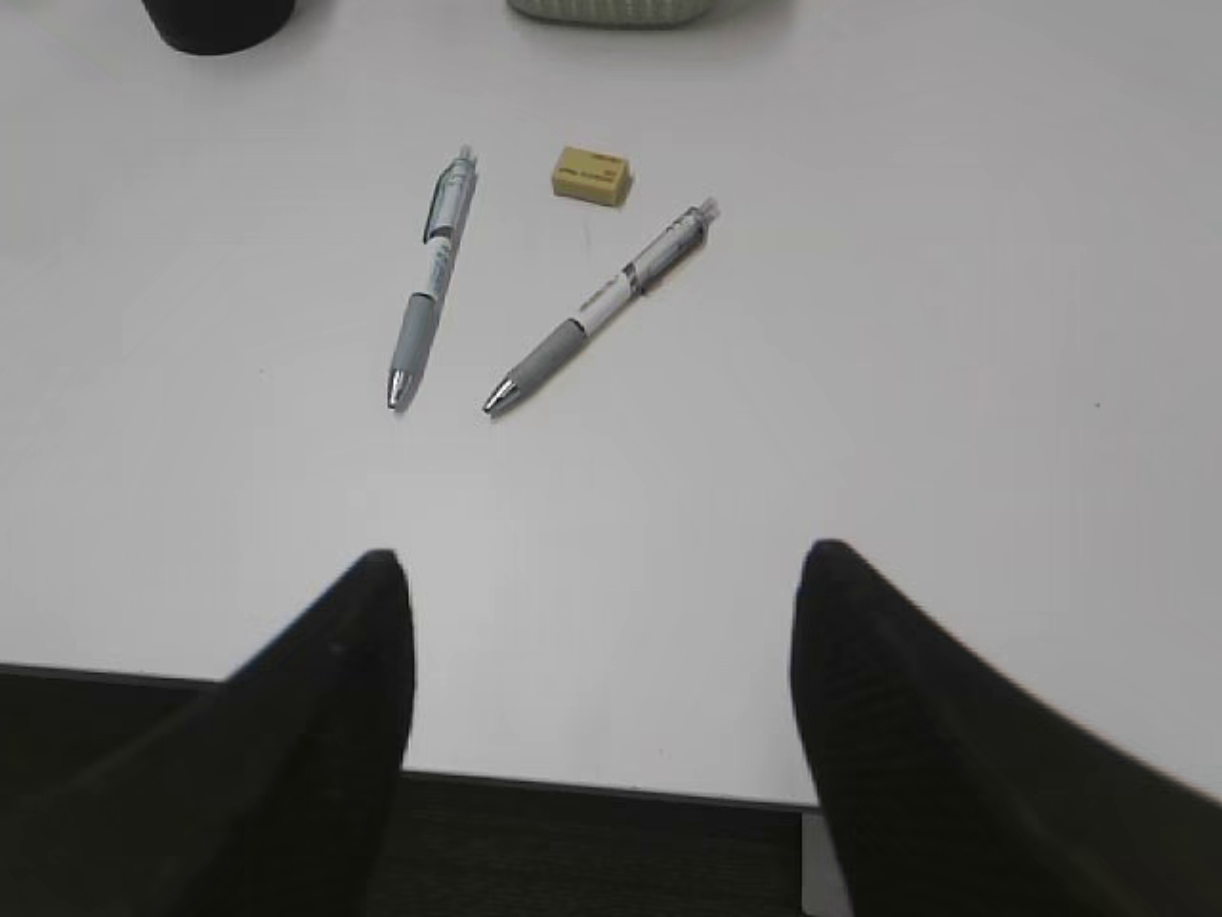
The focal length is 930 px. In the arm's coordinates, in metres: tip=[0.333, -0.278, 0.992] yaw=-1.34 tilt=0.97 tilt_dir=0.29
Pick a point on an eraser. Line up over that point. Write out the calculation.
Eraser: pixel (587, 176)
Going straight down, the gripper lands at: (652, 838)
Error right in the image ≈ -0.018 m
Error up in the image ≈ 0.279 m
Image right, in the arm's axes = (cos(yaw), sin(yaw)) = (cos(-1.34), sin(-1.34)) = (0.229, -0.973)
Image up, in the arm's axes = (-sin(yaw), cos(yaw)) = (0.973, 0.229)
Move = error right · image right + error up · image up = -0.018 · (0.229, -0.973) + 0.279 · (0.973, 0.229) = (0.267, 0.081) m
Goal = tip + move = (0.333, -0.278) + (0.267, 0.081) = (0.600, -0.197) m
Length of the move = √(0.267² + 0.081²) = 0.279 m
Lined up already (within 0.02 m)? 0.279 ≥ 0.02, so no
